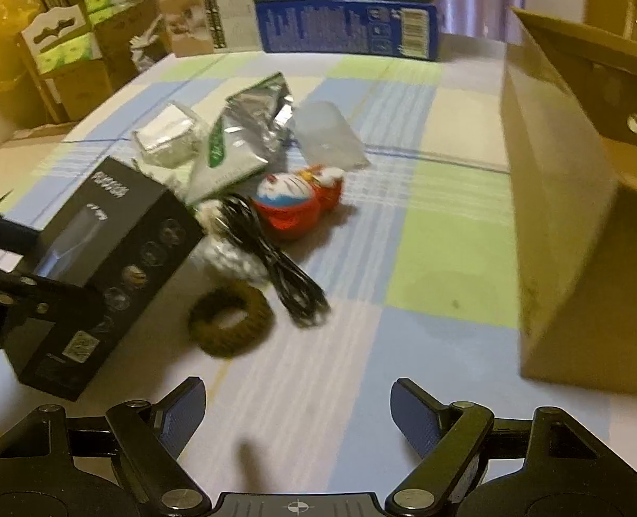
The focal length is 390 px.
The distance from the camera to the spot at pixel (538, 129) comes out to 207 mm.
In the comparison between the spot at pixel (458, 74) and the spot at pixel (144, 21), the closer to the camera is the spot at pixel (458, 74).
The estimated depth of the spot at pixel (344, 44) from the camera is 541 mm.
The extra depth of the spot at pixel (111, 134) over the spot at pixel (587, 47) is 157 mm.
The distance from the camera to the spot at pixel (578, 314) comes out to 145 mm.
